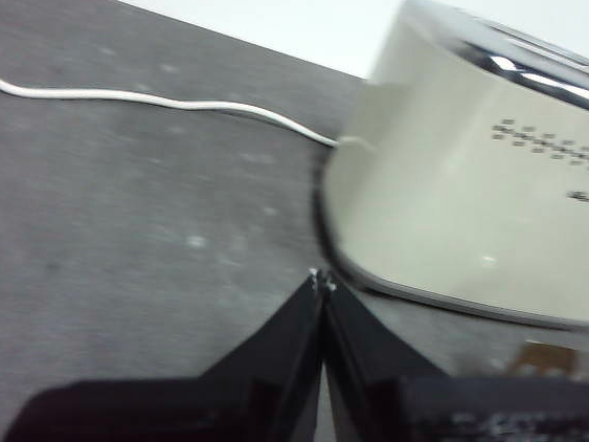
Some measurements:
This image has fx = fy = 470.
When listing objects in order starting from the image's right edge, does the toaster come after or before the gripper?
Answer: Before
To push the toaster off the nearer of the photo's left and right edges, which side of it do I poke, left or right?
Answer: Left
Which side of the rack at pixel (566, 361) would you tap to send it away from the middle of the picture, left or right?
Answer: Left
